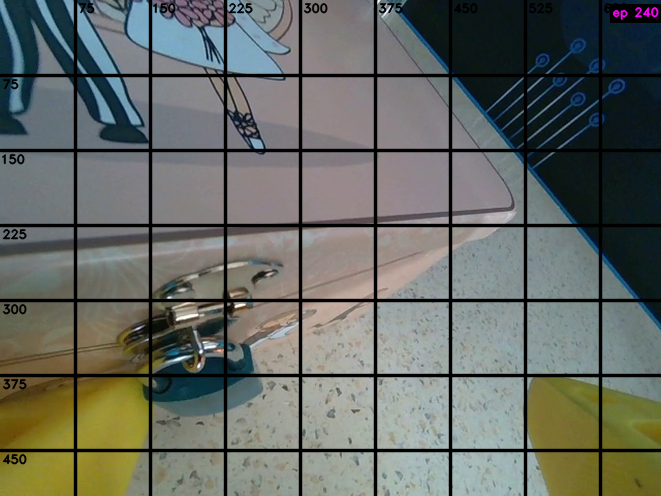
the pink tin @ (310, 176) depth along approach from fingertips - 12 millimeters
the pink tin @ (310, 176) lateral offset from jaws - left: 6 millimeters
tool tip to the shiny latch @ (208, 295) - 40 millimeters
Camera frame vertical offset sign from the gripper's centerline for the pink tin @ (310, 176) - up
